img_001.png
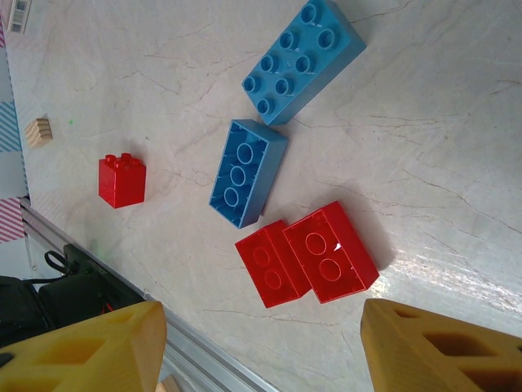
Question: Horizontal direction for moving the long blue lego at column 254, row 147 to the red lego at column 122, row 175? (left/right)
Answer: left

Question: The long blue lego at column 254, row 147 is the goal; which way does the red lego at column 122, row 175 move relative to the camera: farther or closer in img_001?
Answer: closer

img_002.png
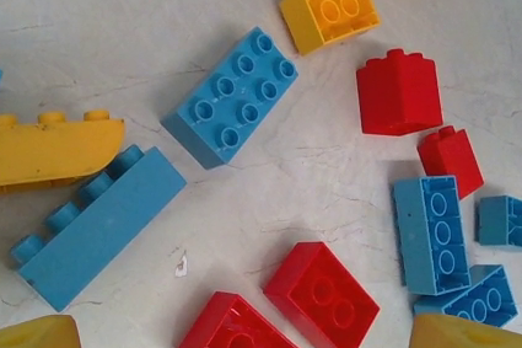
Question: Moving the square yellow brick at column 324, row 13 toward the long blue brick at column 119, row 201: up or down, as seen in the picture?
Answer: down

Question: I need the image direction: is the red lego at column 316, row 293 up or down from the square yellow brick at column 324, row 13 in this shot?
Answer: down

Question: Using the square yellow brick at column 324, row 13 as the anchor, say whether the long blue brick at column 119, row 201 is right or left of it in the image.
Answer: left

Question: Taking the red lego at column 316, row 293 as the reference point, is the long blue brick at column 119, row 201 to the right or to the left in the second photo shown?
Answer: left

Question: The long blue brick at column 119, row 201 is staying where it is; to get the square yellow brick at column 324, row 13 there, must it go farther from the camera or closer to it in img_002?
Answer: closer

